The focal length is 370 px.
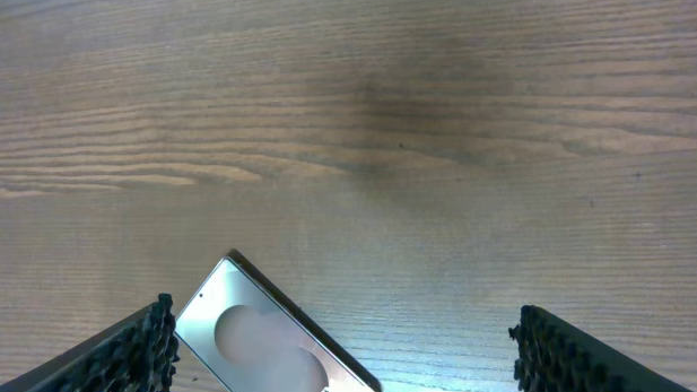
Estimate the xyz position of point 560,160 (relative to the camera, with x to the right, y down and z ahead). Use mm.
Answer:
(160, -26, 272)

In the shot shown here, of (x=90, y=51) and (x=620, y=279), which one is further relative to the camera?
(x=90, y=51)

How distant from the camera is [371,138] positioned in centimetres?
30.2

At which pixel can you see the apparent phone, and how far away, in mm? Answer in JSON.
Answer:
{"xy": [263, 343], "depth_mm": 283}

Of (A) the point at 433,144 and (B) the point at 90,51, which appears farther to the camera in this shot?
(B) the point at 90,51

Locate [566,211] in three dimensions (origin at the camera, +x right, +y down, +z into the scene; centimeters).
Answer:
(16.1, 1.2, 26.5)

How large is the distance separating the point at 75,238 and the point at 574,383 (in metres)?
0.398

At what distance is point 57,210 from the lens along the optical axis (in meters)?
0.347

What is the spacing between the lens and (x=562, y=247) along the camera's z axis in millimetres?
262

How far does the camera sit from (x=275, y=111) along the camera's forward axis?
1.054 ft

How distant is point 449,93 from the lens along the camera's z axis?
11.63 inches

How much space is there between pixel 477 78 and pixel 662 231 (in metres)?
0.173

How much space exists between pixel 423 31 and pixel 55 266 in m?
0.390

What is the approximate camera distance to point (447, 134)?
0.290 meters

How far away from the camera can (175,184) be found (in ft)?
1.076

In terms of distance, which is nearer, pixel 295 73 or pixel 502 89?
pixel 502 89

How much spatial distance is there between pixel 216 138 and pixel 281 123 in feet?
0.202

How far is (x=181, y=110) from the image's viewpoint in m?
0.339
